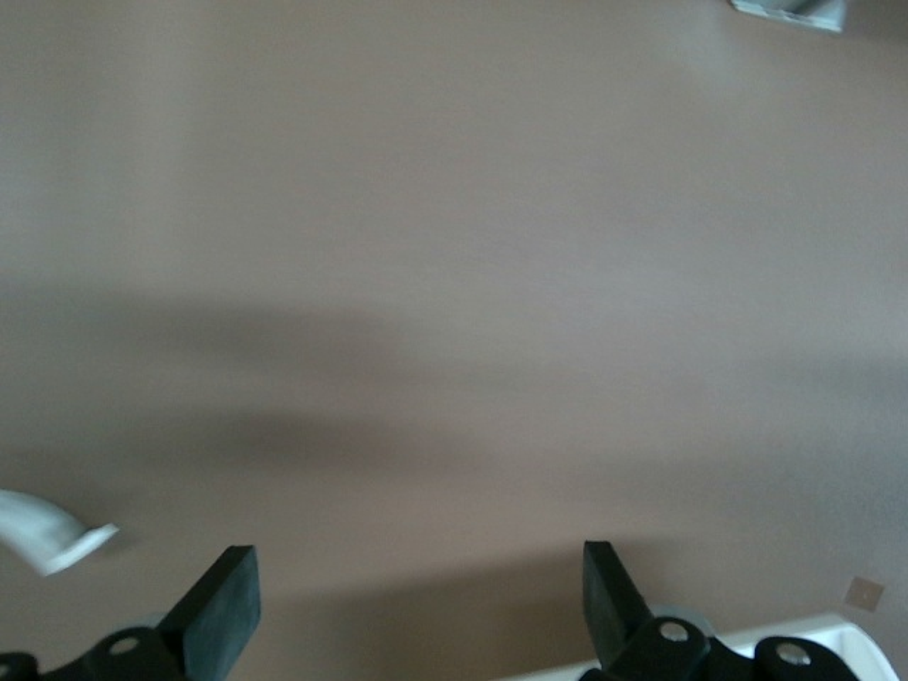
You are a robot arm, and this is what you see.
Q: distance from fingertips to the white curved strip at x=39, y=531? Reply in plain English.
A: Distance from the fingertips to the white curved strip at x=39, y=531: 12.7 inches.
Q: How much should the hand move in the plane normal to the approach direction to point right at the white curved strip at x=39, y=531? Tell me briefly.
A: Shift 10.2 inches left and 2.8 inches down.
